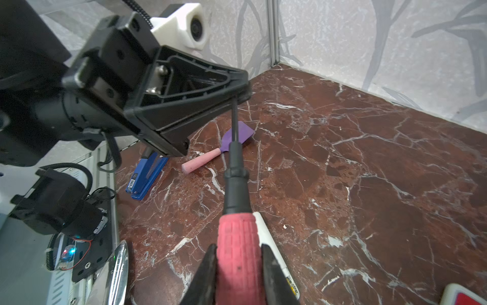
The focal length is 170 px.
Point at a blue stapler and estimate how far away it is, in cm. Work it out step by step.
Location: (144, 177)
Endpoints: (135, 169), (154, 180)
Size in pixels = √((154 - 135)² + (180 - 169)²) = 22 px
True size ≈ 5.2 cm
Depth = focal length × true size / size in pixels = 170 × 5.2 / 22 = 40.2 cm
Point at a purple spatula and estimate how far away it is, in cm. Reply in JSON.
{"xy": [210, 156], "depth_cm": 43.5}
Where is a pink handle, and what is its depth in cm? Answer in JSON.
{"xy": [238, 237], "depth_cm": 7.9}
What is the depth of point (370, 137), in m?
0.38
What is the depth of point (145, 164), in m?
0.43
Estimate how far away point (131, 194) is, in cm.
43.3
